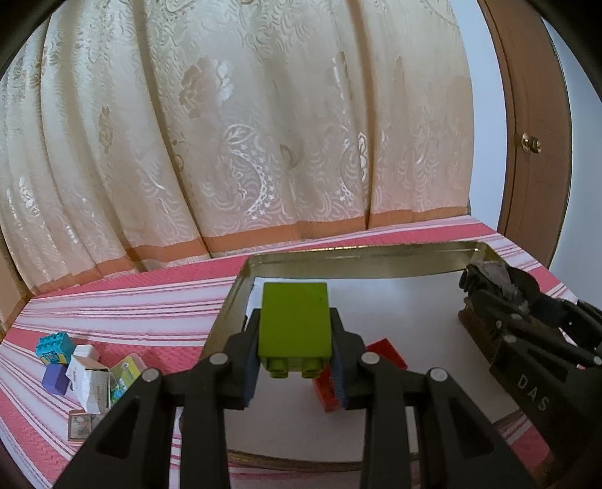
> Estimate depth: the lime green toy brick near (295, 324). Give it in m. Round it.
0.10m
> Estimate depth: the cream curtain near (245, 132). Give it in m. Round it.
0.27m
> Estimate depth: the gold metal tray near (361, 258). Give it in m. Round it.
0.24m
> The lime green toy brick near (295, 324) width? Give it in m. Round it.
0.03m
